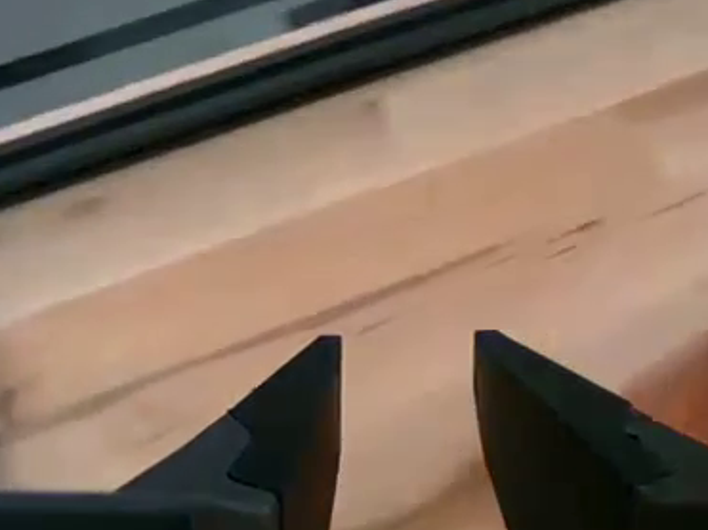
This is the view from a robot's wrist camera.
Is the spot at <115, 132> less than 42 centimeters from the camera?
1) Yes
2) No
1
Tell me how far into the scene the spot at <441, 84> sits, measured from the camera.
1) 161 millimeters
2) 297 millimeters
2
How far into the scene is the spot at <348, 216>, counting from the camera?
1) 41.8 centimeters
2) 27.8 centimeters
2
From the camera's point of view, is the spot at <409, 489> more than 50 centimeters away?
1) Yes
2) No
2
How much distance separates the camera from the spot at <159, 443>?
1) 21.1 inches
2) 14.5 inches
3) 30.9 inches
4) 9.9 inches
4
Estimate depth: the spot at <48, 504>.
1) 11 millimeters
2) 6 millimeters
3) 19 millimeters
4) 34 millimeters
4
